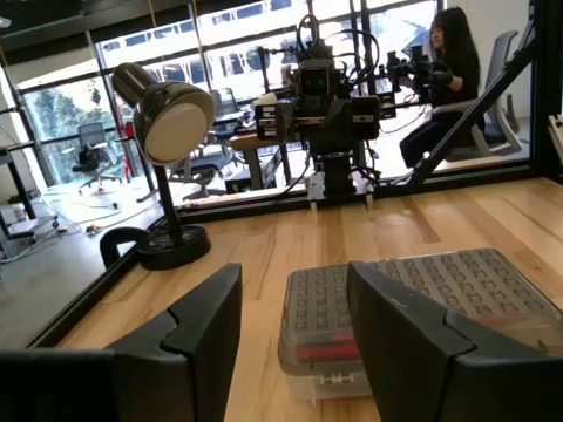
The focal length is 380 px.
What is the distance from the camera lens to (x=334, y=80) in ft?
1.96

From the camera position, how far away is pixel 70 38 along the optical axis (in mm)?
3995

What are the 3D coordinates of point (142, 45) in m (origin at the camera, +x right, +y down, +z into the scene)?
(-1.491, -1.776, 3.986)

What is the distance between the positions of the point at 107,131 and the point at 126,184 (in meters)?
0.65

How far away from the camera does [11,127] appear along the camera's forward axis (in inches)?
148.84

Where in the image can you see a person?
[447, 70]

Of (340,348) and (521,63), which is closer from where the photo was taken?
(340,348)

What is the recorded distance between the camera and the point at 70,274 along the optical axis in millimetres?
2776

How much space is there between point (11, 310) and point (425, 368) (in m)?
3.03

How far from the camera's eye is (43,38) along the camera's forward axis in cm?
394.5

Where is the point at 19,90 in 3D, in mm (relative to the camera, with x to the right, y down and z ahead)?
(-2968, -1361, 4119)

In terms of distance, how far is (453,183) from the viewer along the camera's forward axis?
75.0cm

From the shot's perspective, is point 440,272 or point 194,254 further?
point 194,254

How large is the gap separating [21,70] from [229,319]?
516.6 centimetres

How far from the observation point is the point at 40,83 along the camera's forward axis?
4104 millimetres

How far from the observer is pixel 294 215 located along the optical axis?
73.5 centimetres

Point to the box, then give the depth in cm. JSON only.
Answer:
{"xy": [482, 291], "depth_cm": 30.4}

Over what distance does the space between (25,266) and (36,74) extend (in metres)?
2.28

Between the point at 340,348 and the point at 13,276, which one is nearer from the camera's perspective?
the point at 340,348
